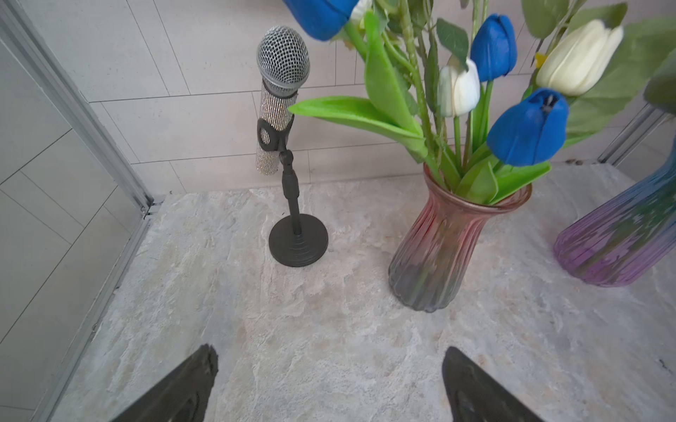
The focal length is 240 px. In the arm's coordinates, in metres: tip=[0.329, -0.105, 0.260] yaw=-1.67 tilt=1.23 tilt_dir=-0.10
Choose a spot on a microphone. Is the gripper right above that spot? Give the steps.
Microphone: pixel (284, 95)
Spot straight below the gripper: below the image
Gap right in the image ≈ -0.046 m
Gap up in the image ≈ 0.227 m
Image right, in the arm's axes = (cos(yaw), sin(yaw)) = (cos(-1.67), sin(-1.67)) = (-0.099, -0.995)
Image up, in the arm's axes = (-sin(yaw), cos(yaw)) = (0.995, -0.099)
Move = gap right × image right + gap up × image up = -0.046 × (-0.099, -0.995) + 0.227 × (0.995, -0.099) = (0.230, 0.023) m
Target = tip + move = (0.329, -0.105) + (0.230, 0.023) = (0.559, -0.082) m
Distance to move = √(0.230² + 0.023²) = 0.231 m
Lined up (within 0.02 m)? 0.231 ≥ 0.02, so no
